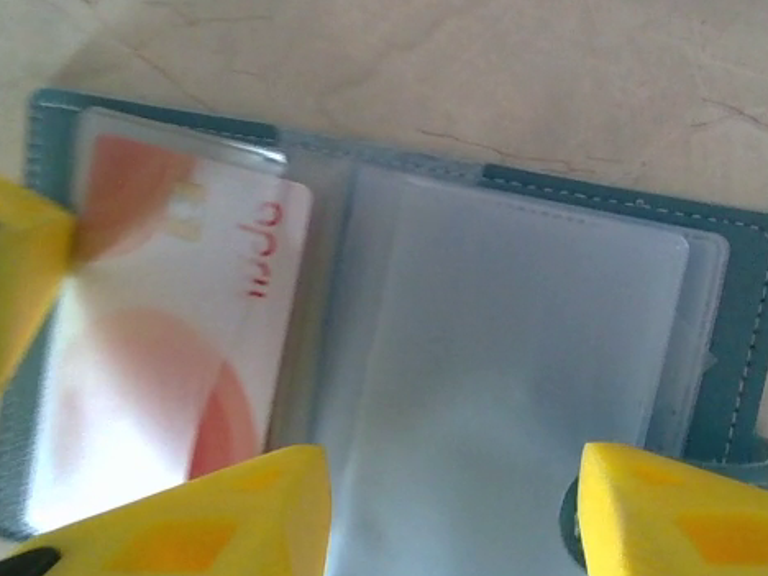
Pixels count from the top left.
Q: Hit the white credit card located at [171, 324] from its right side, as seen in the image: would it move toward the picture's middle?
A: no
Q: Would a sideways shift to the camera's right take the gripper toward or away from the white credit card located at [171, 324]?
A: away from
